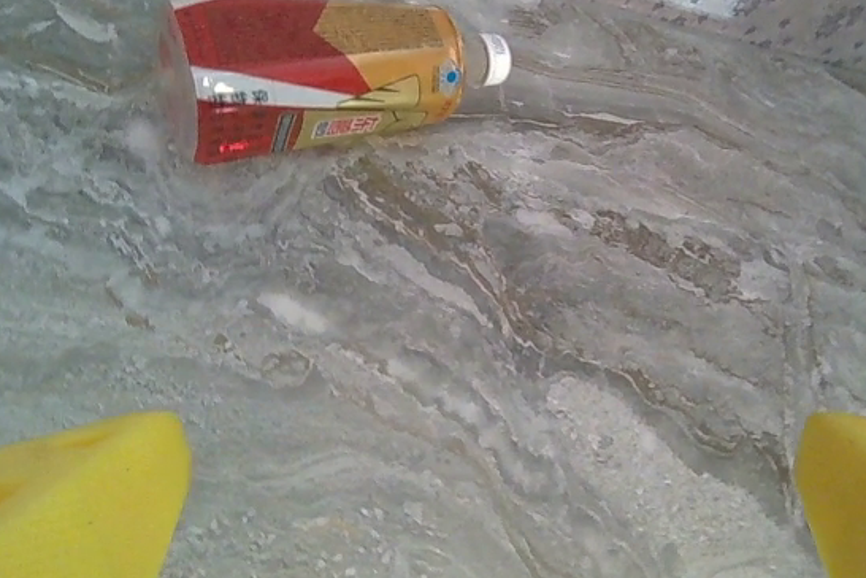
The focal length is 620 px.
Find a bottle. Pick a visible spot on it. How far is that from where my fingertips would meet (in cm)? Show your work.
Where the fingertips would meet: pixel (490, 448), depth ~ 9.3 cm
Bottle: pixel (316, 78), depth ~ 27.8 cm
Ahead = object depth - fingertip depth = 27.8 - 9.3 = 18.5 cm
Right of the fingertips ~ -7.5 cm
Down from the fingertips ~ -9.5 cm
Distance = sqrt(ahead**2 + right**2 + down**2) = sqrt(18.5**2 + (-7.5)**2 + (-9.5)**2) = 22.1 cm
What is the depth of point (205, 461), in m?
0.246
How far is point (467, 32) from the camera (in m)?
0.425
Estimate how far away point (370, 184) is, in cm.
33.7
